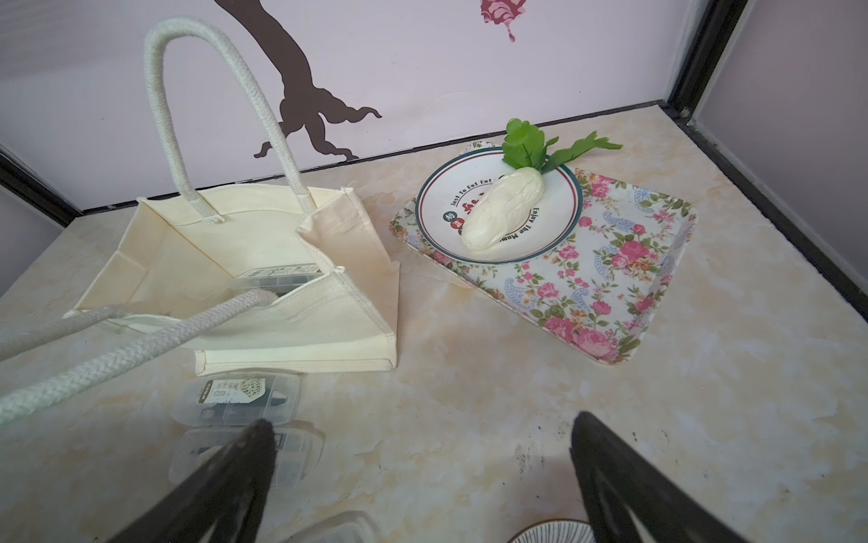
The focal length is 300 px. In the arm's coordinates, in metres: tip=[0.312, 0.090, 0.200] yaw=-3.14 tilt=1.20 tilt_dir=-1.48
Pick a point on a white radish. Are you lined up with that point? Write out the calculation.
White radish: pixel (502, 206)
Going straight down, the gripper lands at: (477, 504)
Error right in the picture ~ 0.058 m
Error up in the picture ~ 0.241 m
Picture right, in the arm's axes = (cos(yaw), sin(yaw)) = (cos(-3.14), sin(-3.14)) = (-1.000, -0.002)
Picture up, in the arm's axes = (-sin(yaw), cos(yaw)) = (0.002, -1.000)
Move = error right * picture right + error up * picture up = 0.058 * (-1.000, -0.002) + 0.241 * (0.002, -1.000) = (-0.058, -0.241) m
Target = tip + move = (0.312, 0.090) + (-0.058, -0.241) = (0.254, -0.151) m
Length of the move = sqrt((-0.058)**2 + (-0.241)**2) = 0.248 m
Lined up (within 0.02 m)? 0.248 >= 0.02, so no
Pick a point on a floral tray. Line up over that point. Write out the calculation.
Floral tray: pixel (634, 281)
Going straight down, the gripper lands at: (477, 504)
Error right in the picture ~ 0.178 m
Error up in the picture ~ 0.169 m
Picture right, in the arm's axes = (cos(yaw), sin(yaw)) = (cos(-3.14), sin(-3.14)) = (-1.000, -0.002)
Picture up, in the arm's axes = (-sin(yaw), cos(yaw)) = (0.002, -1.000)
Move = error right * picture right + error up * picture up = 0.178 * (-1.000, -0.002) + 0.169 * (0.002, -1.000) = (-0.178, -0.169) m
Target = tip + move = (0.312, 0.090) + (-0.178, -0.169) = (0.134, -0.079) m
Length of the move = sqrt((-0.178)**2 + (-0.169)**2) = 0.245 m
Lined up already (within 0.02 m)? 0.245 >= 0.02, so no
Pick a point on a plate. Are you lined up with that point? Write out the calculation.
Plate: pixel (554, 226)
Going straight down, the gripper lands at: (477, 504)
Error right in the picture ~ 0.115 m
Error up in the picture ~ 0.233 m
Picture right, in the arm's axes = (cos(yaw), sin(yaw)) = (cos(-3.14), sin(-3.14)) = (-1.000, -0.002)
Picture up, in the arm's axes = (-sin(yaw), cos(yaw)) = (0.002, -1.000)
Move = error right * picture right + error up * picture up = 0.115 * (-1.000, -0.002) + 0.233 * (0.002, -1.000) = (-0.115, -0.233) m
Target = tip + move = (0.312, 0.090) + (-0.115, -0.233) = (0.197, -0.143) m
Length of the move = sqrt((-0.115)**2 + (-0.233)**2) = 0.260 m
Lined up (within 0.02 m)? 0.260 >= 0.02, so no
